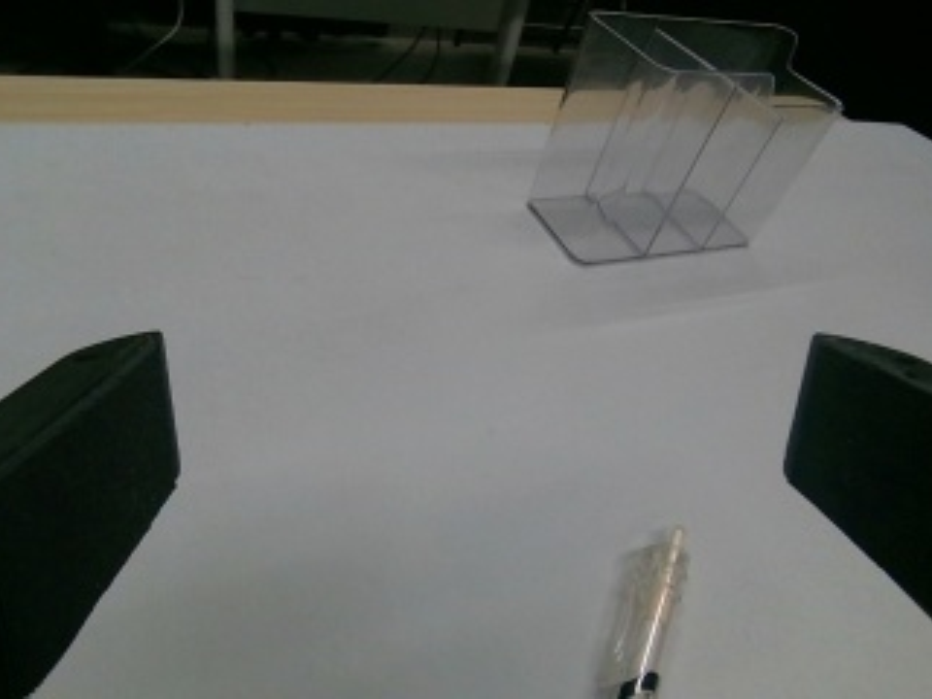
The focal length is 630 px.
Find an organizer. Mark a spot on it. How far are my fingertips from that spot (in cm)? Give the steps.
Where the fingertips would meet: at (497, 386), depth ~ 11.2 cm
Organizer: at (691, 126), depth ~ 27.9 cm
Forward = object depth - fingertip depth = 27.9 - 11.2 = 16.7 cm
Right of the fingertips ~ 10.3 cm
Down from the fingertips ~ -10.5 cm
Distance = sqrt(forward**2 + right**2 + down**2) = sqrt(16.7**2 + 10.3**2 + (-10.5)**2) = 22.3 cm
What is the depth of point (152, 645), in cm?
16.1
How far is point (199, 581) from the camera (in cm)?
17.4
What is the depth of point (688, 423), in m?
0.256
